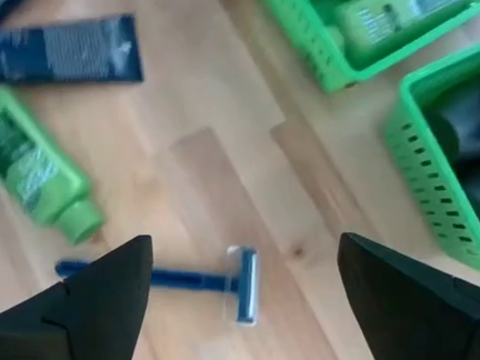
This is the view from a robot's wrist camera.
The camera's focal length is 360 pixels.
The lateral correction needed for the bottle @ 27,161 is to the left.
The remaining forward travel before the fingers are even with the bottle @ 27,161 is 9.2 centimetres.
